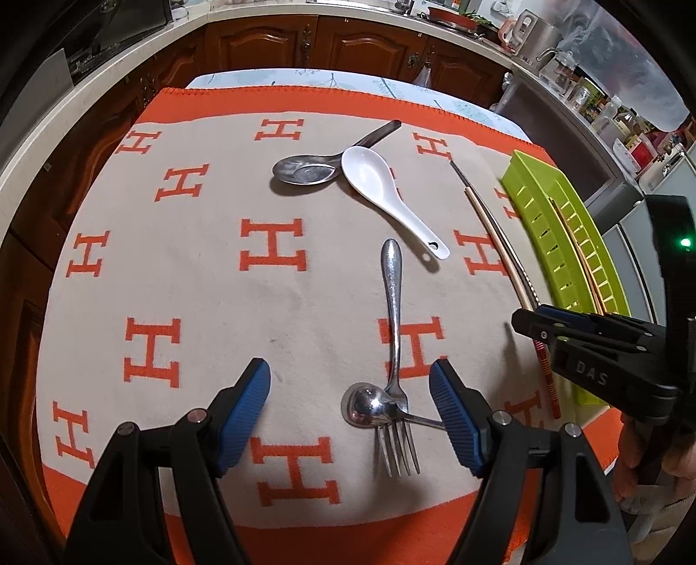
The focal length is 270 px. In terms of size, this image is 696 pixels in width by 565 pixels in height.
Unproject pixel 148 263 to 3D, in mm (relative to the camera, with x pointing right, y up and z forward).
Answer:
(-146, 23, 156)

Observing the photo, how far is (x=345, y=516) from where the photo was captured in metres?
0.117

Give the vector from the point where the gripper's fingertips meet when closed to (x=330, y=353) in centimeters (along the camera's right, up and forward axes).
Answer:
(-0.9, -0.1, 2.6)

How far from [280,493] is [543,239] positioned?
0.317 meters

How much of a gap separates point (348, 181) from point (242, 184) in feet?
0.291

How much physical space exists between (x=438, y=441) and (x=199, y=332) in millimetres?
165

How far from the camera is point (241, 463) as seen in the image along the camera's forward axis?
0.121 metres

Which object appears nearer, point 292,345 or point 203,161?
point 292,345

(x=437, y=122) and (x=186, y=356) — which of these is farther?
(x=437, y=122)

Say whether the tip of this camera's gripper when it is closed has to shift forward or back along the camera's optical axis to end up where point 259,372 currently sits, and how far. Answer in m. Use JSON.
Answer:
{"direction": "back", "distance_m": 0.026}

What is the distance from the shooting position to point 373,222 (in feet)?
0.664

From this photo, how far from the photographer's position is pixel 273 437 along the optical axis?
0.131 m

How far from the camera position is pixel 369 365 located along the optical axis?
0.158 m

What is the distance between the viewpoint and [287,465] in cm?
12.6

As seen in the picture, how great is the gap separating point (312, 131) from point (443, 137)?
0.169 m

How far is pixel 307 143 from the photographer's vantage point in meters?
0.232

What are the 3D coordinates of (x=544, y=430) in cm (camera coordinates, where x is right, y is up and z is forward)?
(6.6, -4.6, 6.2)

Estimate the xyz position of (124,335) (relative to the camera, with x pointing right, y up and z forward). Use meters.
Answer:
(-0.151, -0.028, 0.133)

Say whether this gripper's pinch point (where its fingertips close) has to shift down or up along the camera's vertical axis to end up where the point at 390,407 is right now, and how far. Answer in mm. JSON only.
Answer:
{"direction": "down", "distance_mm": 32}

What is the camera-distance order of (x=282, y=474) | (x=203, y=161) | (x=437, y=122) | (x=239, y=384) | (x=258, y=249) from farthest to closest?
(x=437, y=122), (x=203, y=161), (x=258, y=249), (x=282, y=474), (x=239, y=384)

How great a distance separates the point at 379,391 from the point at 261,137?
253 mm

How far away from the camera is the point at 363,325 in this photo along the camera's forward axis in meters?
0.168

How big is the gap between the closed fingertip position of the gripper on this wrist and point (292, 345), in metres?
0.040

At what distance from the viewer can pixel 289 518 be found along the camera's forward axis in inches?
4.37

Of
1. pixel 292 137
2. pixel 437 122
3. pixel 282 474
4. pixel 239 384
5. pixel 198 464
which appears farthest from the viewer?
pixel 437 122

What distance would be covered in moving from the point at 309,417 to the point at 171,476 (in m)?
0.099
